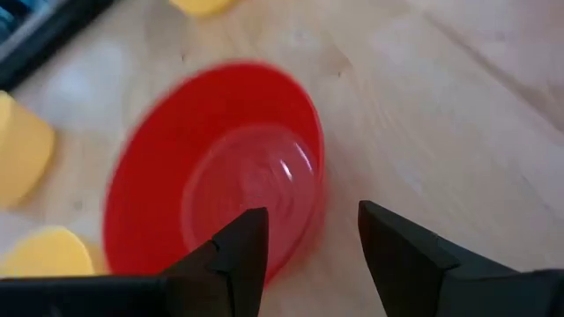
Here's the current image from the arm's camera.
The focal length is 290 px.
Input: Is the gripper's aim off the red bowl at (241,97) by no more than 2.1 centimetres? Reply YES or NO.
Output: NO
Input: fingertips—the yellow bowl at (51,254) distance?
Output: 6.6 inches
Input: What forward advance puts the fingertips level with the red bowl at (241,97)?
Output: 2.7 inches
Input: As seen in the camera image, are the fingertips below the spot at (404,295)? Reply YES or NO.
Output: NO
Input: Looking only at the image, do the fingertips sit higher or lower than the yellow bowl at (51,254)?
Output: higher
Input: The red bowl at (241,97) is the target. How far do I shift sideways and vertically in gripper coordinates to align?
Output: left by 1.4 inches, up by 1.3 inches
